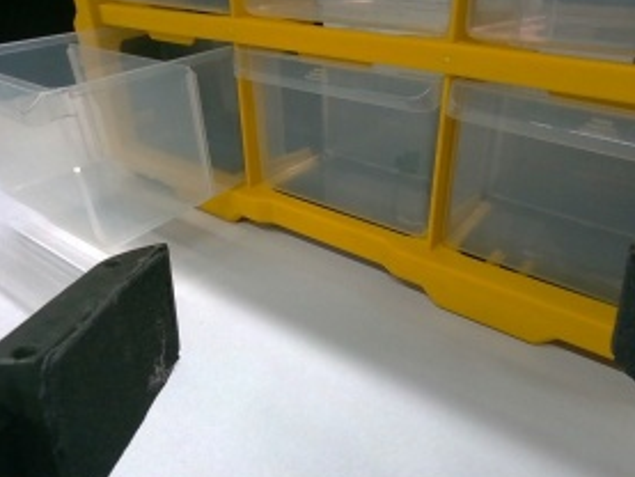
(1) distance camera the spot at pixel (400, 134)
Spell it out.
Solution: nine inches
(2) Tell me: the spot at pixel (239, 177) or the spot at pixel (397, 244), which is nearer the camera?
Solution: the spot at pixel (397, 244)
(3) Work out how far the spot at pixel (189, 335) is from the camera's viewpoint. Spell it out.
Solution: nine inches
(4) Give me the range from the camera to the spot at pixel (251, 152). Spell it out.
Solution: twelve inches
